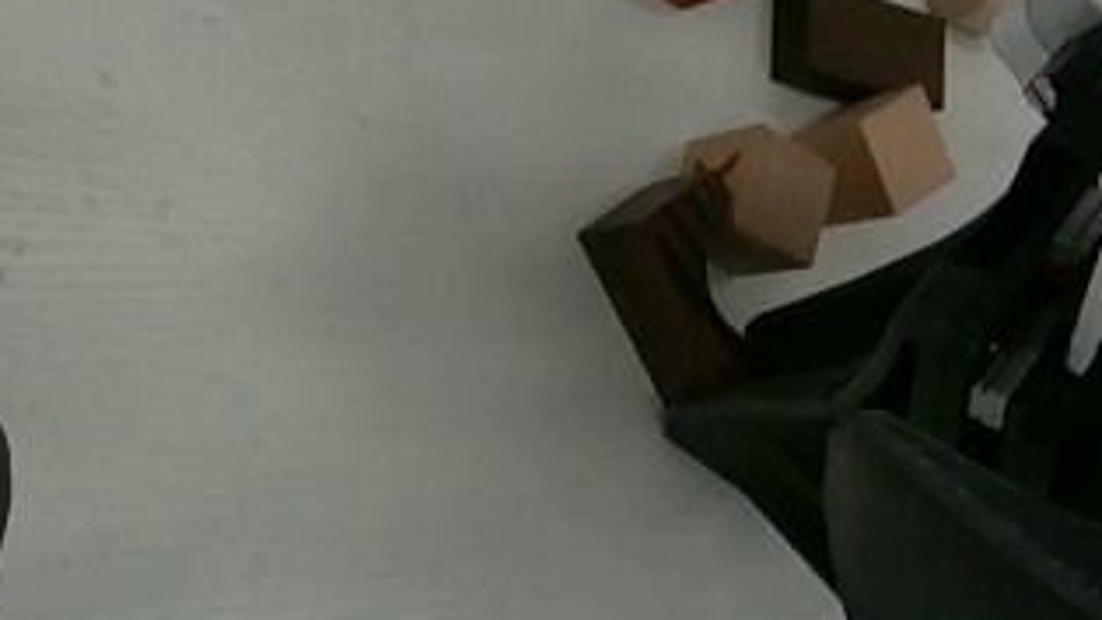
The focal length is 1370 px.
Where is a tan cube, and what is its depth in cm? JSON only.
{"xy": [778, 183], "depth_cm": 36.4}
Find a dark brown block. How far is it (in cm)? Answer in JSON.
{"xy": [848, 43], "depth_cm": 40.5}
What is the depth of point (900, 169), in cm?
38.9
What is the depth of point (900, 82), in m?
0.415
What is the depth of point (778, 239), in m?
0.366
